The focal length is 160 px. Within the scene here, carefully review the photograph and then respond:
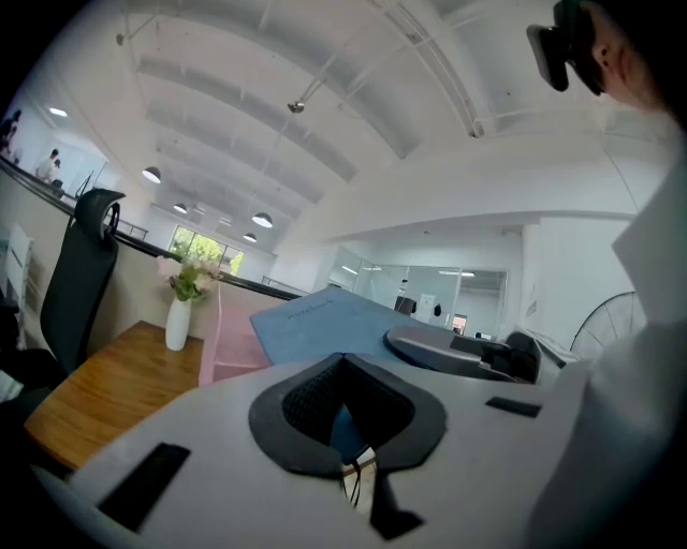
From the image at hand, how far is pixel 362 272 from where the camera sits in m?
4.507

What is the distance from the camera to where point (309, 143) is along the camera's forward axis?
252.7 cm

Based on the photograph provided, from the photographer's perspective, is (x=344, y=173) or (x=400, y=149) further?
(x=344, y=173)

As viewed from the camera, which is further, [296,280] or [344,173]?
[296,280]

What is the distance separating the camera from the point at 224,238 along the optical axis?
180.19 inches

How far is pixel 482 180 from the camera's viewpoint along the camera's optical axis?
48.33 inches

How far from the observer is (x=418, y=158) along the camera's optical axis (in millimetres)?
1971

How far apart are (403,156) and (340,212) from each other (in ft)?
4.990

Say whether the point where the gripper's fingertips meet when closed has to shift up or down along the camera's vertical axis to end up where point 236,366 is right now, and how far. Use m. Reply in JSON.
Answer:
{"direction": "down", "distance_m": 0.050}

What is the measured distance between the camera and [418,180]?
1.871 m

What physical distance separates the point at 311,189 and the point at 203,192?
11.963 ft

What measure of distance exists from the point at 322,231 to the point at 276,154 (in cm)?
195.7

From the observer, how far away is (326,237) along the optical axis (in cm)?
318.8

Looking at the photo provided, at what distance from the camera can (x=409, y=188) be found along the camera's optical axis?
195.6 cm

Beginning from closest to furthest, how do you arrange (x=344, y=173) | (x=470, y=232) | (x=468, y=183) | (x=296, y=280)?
1. (x=468, y=183)
2. (x=470, y=232)
3. (x=344, y=173)
4. (x=296, y=280)

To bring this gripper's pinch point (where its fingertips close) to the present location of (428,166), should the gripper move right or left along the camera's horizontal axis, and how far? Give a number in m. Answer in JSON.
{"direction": "right", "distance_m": 1.120}

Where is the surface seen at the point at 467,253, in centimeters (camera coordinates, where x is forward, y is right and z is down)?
(276.7, 245.6, -40.8)

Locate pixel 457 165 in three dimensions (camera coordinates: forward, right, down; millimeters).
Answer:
(1469, 1340, -1284)

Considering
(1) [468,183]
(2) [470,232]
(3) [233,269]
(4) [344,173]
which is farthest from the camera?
(3) [233,269]

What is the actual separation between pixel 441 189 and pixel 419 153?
35.99 inches

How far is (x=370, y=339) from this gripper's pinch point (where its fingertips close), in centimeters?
3.3

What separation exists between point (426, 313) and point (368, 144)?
11.185 feet

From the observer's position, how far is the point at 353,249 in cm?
418.6

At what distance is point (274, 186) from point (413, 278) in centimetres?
418.4

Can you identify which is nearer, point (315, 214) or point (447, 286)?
point (447, 286)

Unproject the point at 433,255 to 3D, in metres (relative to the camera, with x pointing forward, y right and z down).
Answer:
(3.272, 1.941, -0.400)

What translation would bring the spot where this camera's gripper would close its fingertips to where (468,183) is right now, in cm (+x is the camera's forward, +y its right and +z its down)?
(123.1, 131.2, -101.5)
